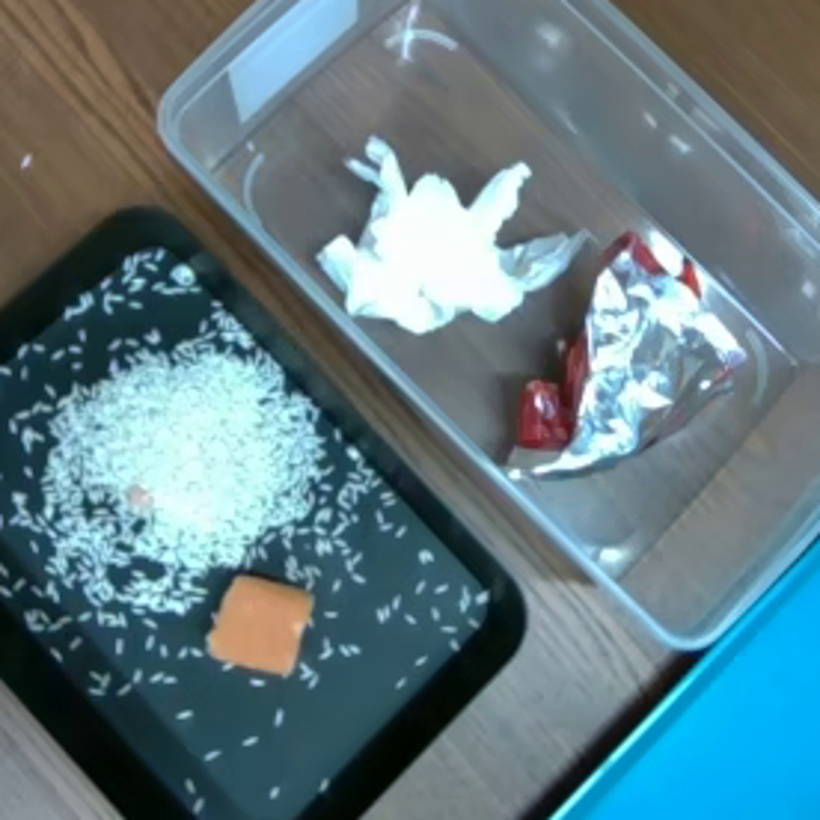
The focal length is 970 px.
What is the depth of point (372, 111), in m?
0.512
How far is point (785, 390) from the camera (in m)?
0.505
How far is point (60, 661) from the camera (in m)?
0.441
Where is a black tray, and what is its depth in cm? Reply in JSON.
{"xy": [313, 744], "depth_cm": 44.6}
